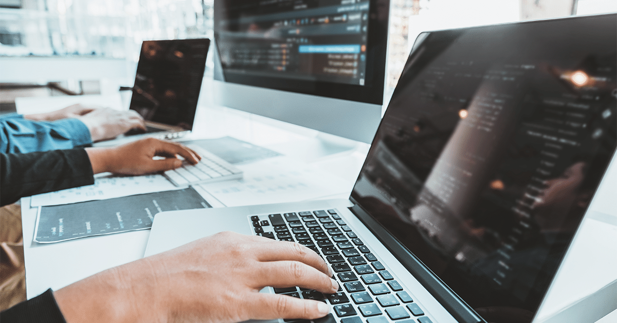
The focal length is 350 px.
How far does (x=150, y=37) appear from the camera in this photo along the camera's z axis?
85.6 inches

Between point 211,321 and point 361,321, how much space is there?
0.12 metres

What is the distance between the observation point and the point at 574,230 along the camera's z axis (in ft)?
0.78

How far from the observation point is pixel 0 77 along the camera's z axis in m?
1.93

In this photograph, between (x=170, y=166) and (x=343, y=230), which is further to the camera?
(x=170, y=166)

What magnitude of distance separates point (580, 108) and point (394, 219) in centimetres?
21

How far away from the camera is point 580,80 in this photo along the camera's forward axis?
10.9 inches

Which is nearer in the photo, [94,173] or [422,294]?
[422,294]

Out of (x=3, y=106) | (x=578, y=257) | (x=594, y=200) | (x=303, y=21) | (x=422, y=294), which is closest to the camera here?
(x=594, y=200)

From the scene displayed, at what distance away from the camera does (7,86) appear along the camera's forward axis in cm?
381

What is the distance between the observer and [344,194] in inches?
24.0

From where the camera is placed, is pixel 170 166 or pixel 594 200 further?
pixel 170 166

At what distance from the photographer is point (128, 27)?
249 cm

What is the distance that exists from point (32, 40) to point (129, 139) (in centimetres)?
251

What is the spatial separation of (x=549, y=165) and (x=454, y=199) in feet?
0.31

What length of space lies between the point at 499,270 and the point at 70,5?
3.30 meters

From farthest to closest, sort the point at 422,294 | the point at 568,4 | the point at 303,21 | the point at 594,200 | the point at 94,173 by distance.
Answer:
the point at 303,21
the point at 94,173
the point at 568,4
the point at 422,294
the point at 594,200

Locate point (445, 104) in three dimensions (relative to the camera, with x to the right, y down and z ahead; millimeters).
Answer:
(159, -66, 411)

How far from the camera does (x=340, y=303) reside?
296mm

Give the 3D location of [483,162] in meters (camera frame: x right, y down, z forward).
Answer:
(0.17, 0.00, 0.33)

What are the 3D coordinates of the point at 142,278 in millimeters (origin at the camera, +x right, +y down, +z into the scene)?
(-149, 105, 317)

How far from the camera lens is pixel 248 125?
1244 millimetres

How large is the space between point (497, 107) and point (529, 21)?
9 centimetres
